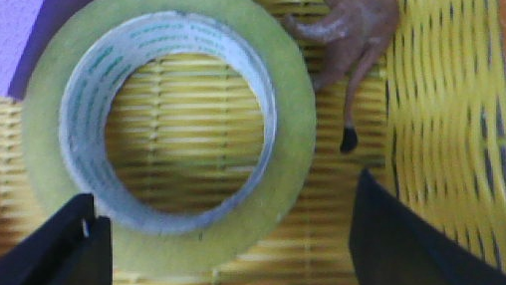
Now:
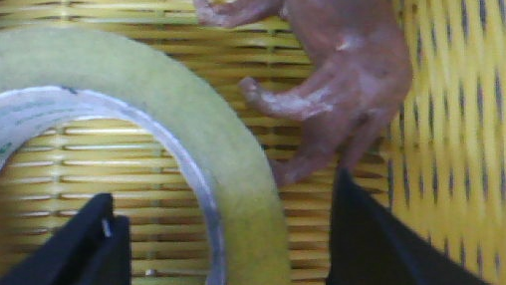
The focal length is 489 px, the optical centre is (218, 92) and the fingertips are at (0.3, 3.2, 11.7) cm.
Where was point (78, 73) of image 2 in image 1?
[185, 3]
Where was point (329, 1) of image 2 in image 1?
out of view
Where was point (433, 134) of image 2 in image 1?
[414, 53]
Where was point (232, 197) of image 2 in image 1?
[281, 74]
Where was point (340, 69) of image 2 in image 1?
[349, 7]
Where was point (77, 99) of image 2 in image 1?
[184, 20]
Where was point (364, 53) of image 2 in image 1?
out of view
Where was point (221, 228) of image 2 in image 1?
[274, 93]
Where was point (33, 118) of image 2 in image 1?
[149, 43]
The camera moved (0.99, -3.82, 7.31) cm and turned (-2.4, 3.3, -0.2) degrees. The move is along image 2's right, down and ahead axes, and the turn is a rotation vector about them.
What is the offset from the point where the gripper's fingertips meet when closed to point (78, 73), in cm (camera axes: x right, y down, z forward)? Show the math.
Match in image 1: (185, 3)
Lens distortion: small
Without the rotation = (185, 3) rotated by (2.4, -3.3, 0.2) degrees = (157, -19)
Parallax in y = -19 - 73 = -92 px
Pixels from centre = -19 - 92 = -111 px
Depth = (focal length * move down - pixels from centre * move ahead) / parallax = (489 * (-3.82) - (-111) * 7.31) / (-92) = (-1867.98 - (-811.41)) / (-92) = -1056.57 / (-92) = 11.5 cm
Right of the camera = (x - centre x) * depth / focal length = (78 - 218) * 11.5 / 489 = -3.3 cm
Down from the camera = (y - centre y) * depth / focal length = (73 - 92) * 11.5 / 489 = -0.4 cm
Offset = (right, down, depth) - fingertips = (-3.3, -0.4, 11.5) - (0.3, 3.2, 11.7) = (-3.6, -3.6, -0.2) cm
Between the fingers? no
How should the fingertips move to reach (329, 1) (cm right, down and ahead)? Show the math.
Match in image 1: out of view, so can't triangulate
Depth ~ 14.0 cm
Right of the camera = (x - centre x) * depth / focal length = (329 - 218) * 14.0 / 489 = 3.2 cm
Down from the camera = (y - centre y) * depth / focal length = (1 - 92) * 14.0 / 489 = -2.6 cm
Offset = (right, down, depth) - fingertips = (3.2, -2.6, 14.0) - (0.3, 3.2, 11.7) = (2.9, -5.8, 2.3) cm
Between the fingers? no
